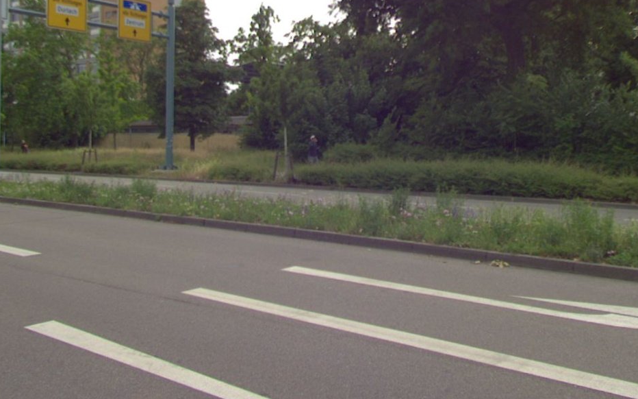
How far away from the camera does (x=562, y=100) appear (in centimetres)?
2495

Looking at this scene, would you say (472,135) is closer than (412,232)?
No

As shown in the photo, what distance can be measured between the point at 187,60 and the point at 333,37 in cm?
1086

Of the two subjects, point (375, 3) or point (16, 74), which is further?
point (16, 74)

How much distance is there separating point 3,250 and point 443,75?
25.3 m

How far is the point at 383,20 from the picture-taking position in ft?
99.5

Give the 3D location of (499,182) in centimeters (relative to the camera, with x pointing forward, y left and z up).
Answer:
(1927, -503, 47)

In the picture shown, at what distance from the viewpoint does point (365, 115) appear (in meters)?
39.5

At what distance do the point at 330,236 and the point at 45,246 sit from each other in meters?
3.99

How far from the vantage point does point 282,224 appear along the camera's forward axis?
10404 mm

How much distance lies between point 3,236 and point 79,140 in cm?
6170

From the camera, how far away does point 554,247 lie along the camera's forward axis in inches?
299

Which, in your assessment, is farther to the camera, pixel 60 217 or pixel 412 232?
pixel 60 217

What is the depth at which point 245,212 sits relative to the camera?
11291 mm

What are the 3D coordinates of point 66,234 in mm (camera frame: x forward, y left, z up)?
(10696, 3946, -526)

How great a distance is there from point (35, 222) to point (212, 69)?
114 ft

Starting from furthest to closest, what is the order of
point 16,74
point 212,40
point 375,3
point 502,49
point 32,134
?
point 32,134
point 16,74
point 212,40
point 502,49
point 375,3

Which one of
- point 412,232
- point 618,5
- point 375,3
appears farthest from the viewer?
point 375,3

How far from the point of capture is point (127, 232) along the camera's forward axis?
1082cm

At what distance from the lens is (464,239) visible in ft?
28.0

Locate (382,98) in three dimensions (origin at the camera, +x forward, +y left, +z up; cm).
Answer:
(3841, -358, 557)

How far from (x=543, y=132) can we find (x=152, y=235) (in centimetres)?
1906

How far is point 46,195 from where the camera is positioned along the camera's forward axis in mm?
15318
